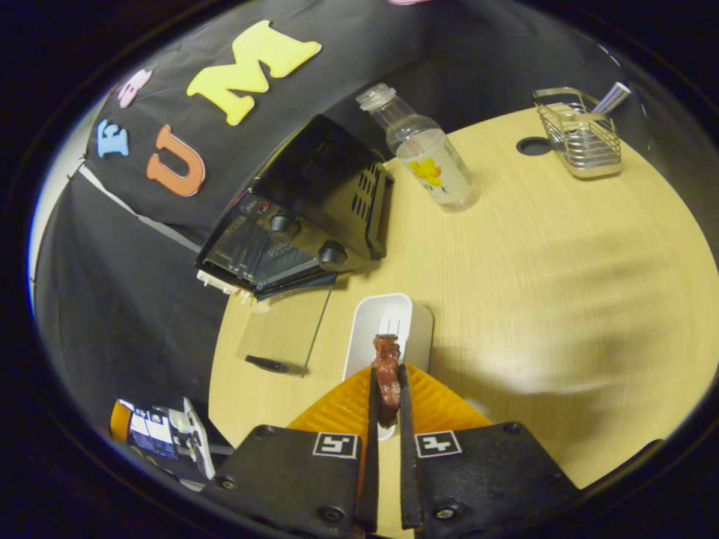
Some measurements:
Operator: I'd like the distance from the camera to the oven at 307,206.
Robot: 23.4 cm.
Operator: More than 35 cm between the camera and the spot at 572,189? Write 1 for yes and 0 for no.
Robot: 0
Operator: What's the depth to the white dish at 393,323?
Robot: 23.1 cm.
Operator: Measure the straight-line distance from the spot at 310,360 to the white dish at 393,323.
Robot: 16.5 cm.
